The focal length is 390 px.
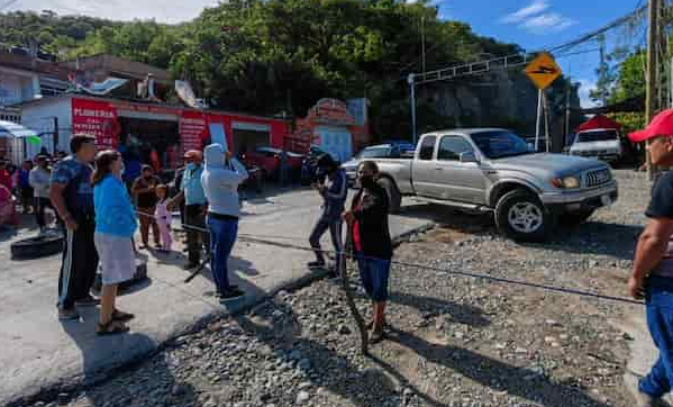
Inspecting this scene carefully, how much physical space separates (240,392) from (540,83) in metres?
9.67

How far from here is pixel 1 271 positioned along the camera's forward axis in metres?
5.68

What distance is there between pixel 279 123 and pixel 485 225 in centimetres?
1427

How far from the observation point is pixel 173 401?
111 inches

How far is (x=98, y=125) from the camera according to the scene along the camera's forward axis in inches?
514

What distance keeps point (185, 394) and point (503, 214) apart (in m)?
5.24

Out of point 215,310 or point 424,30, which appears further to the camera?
point 424,30

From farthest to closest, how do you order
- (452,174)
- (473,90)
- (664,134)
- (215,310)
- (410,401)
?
(473,90)
(452,174)
(215,310)
(410,401)
(664,134)

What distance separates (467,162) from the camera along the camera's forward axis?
6.86 metres

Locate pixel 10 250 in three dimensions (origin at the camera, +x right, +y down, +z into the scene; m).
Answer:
(-5.36, 0.75, 6.52)

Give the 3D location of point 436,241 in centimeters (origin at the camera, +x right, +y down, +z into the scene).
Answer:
(172, 63, 672)

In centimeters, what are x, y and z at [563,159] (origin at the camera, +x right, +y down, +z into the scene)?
(375, -75, 637)

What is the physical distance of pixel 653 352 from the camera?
10.3 feet

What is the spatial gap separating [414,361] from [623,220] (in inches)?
252

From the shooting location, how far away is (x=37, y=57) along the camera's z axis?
24.7m

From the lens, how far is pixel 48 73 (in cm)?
2092

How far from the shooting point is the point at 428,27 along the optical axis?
28791mm

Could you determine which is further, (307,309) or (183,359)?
(307,309)

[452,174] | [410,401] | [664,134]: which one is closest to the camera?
[664,134]

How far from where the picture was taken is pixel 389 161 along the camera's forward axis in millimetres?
8393

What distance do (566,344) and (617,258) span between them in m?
2.86

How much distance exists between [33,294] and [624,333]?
247 inches

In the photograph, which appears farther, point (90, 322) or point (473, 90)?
point (473, 90)
